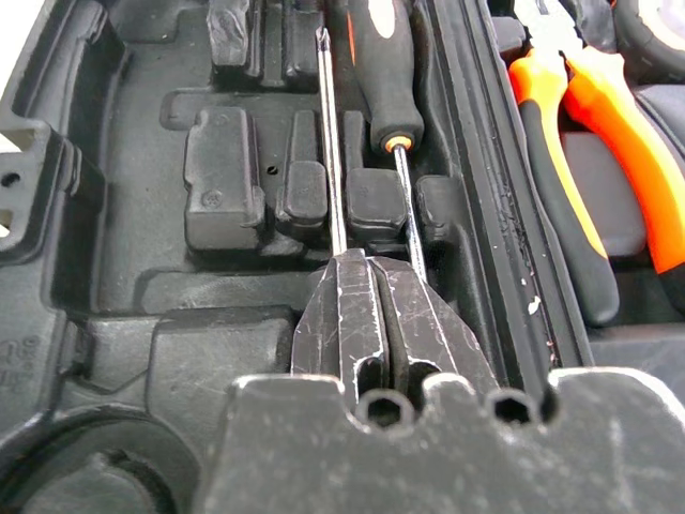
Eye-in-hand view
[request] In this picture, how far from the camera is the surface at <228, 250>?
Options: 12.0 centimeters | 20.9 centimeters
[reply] 12.0 centimeters
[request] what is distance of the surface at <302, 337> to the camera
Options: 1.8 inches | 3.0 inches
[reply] 3.0 inches
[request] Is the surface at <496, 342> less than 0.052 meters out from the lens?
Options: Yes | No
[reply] No
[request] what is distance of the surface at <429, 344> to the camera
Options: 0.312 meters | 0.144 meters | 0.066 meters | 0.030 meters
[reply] 0.066 meters
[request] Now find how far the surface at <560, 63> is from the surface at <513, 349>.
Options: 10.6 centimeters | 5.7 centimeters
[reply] 10.6 centimeters
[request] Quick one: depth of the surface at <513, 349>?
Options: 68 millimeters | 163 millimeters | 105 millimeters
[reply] 105 millimeters
